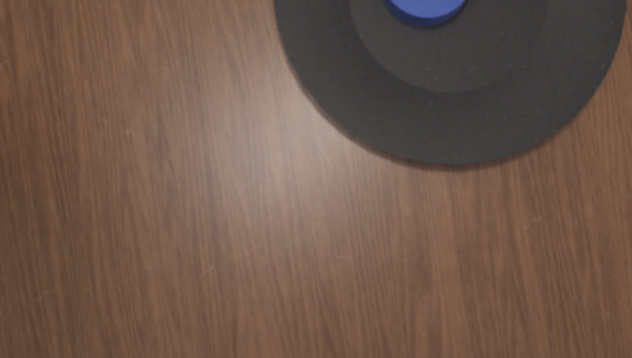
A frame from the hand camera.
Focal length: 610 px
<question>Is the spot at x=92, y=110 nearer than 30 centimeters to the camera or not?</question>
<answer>No</answer>
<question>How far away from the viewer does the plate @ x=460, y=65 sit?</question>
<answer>47 centimeters</answer>
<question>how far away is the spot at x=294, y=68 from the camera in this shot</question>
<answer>46 centimeters</answer>
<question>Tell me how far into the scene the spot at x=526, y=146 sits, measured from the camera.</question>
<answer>45 centimeters</answer>
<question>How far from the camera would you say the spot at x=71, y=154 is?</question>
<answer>48 centimeters</answer>
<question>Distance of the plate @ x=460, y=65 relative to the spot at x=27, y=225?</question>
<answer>35 centimeters</answer>
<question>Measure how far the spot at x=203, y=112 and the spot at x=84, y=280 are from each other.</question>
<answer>15 centimeters</answer>
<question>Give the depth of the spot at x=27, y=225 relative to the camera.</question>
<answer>47 centimeters</answer>
